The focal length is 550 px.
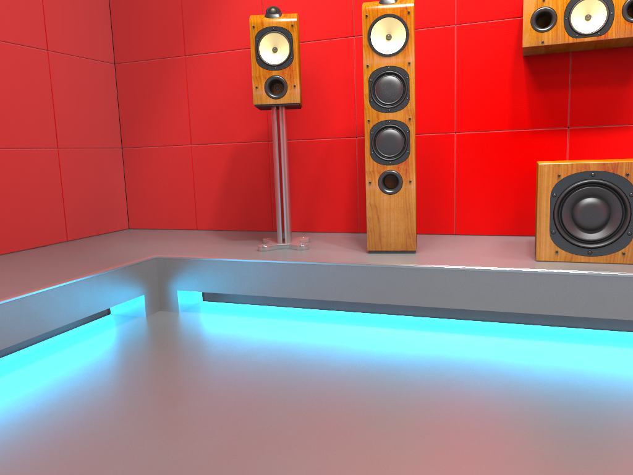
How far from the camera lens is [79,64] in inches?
120

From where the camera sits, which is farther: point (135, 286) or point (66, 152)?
point (66, 152)

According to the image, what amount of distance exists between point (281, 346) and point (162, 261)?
781 mm

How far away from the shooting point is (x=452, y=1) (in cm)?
257

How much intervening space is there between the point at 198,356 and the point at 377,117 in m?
1.16

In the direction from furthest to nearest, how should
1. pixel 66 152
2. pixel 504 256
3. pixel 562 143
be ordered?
1. pixel 66 152
2. pixel 562 143
3. pixel 504 256

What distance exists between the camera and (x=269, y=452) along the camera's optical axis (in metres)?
1.26

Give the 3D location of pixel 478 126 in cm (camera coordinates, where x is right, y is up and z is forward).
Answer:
(77, 53, 261)

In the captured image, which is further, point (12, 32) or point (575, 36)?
point (12, 32)

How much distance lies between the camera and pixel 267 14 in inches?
92.0

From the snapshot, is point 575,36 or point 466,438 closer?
point 466,438

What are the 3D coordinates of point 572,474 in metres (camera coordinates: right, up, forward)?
(0.53, -0.49, 1.13)

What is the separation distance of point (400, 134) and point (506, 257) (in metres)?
0.64

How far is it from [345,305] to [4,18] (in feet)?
6.88

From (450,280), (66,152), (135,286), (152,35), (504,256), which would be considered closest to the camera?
(450,280)

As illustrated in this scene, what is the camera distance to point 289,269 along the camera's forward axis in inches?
86.8

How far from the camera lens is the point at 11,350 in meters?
1.98

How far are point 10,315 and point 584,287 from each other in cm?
187

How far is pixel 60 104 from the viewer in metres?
2.92

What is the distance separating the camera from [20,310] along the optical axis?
5.85ft

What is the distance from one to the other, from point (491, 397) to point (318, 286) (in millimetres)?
859

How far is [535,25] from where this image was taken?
7.40 ft

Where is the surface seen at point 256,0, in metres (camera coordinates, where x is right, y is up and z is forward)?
(-0.32, 1.26, 2.91)
